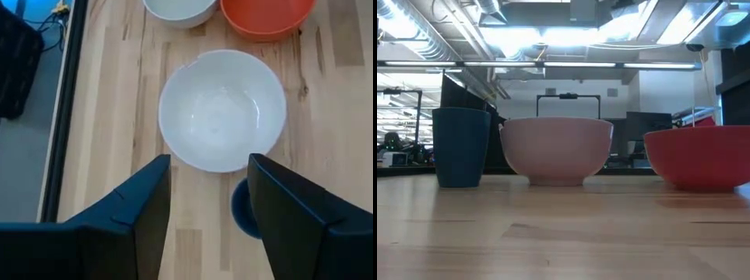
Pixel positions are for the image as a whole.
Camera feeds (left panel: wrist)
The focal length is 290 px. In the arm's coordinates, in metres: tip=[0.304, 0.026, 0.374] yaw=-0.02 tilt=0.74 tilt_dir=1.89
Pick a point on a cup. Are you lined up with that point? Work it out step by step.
Cup: at (243, 212)
Spot straight below the gripper: (258, 210)
Offset right in the image ≈ -0.015 m
Offset up in the image ≈ -0.005 m
Image right, in the arm's axes = (cos(yaw), sin(yaw)) = (cos(-0.02), sin(-0.02)) = (1.000, -0.020)
Image up, in the arm's axes = (-sin(yaw), cos(yaw)) = (0.020, 1.000)
Move = offset right × image right + offset up × image up = -0.015 × (1.000, -0.020) + (-0.005) × (0.020, 1.000) = (-0.015, -0.005) m
New position = tip + move = (0.304, 0.026) + (-0.015, -0.005) = (0.289, 0.021) m
Distance to move = √((-0.015)² + (-0.005)²) = 0.016 m
Lined up (within 0.02 m)? 0.016 < 0.02, so yes
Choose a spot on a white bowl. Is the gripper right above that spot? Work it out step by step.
White bowl: at (223, 109)
Spot straight below the gripper: (258, 210)
Offset right in the image ≈ -0.040 m
Offset up in the image ≈ 0.157 m
Image right, in the arm's axes = (cos(yaw), sin(yaw)) = (cos(-0.02), sin(-0.02)) = (1.000, -0.020)
Image up, in the arm's axes = (-sin(yaw), cos(yaw)) = (0.020, 1.000)
Move = offset right × image right + offset up × image up = -0.040 × (1.000, -0.020) + 0.157 × (0.020, 1.000) = (-0.037, 0.158) m
New position = tip + move = (0.304, 0.026) + (-0.037, 0.158) = (0.267, 0.184) m
Distance to move = √((-0.037)² + 0.158²) = 0.162 m
Lined up (within 0.02 m)? 0.162 ≥ 0.02, so no
